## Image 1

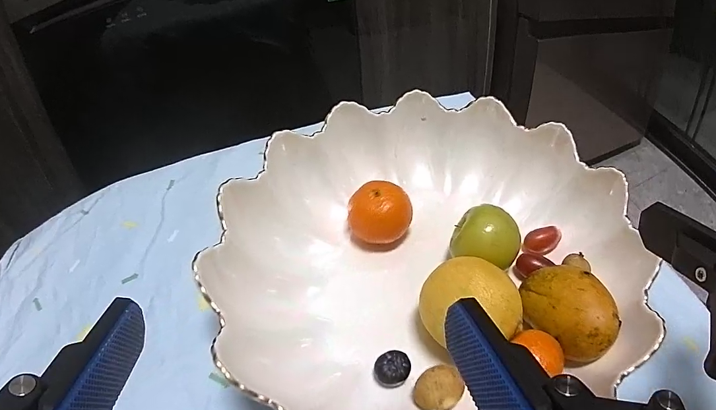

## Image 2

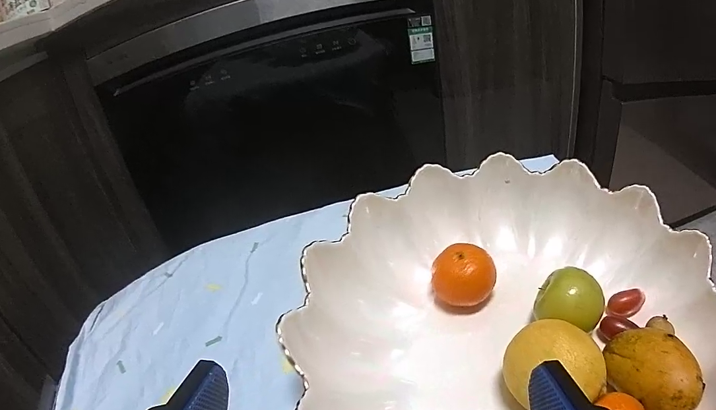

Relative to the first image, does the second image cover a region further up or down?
up

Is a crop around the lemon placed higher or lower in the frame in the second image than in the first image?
lower

